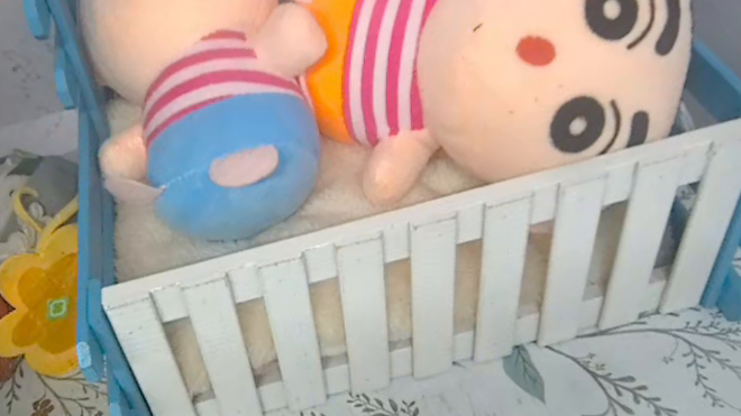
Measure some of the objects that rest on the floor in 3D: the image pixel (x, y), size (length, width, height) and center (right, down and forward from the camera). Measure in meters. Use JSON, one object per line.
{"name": "wooden board", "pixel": [285, 286], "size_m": [0.020, 0.008, 0.092], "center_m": [-0.033, 0.061, 0.333]}
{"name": "wooden board", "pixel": [362, 275], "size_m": [0.020, 0.009, 0.093], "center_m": [-0.002, 0.052, 0.338]}

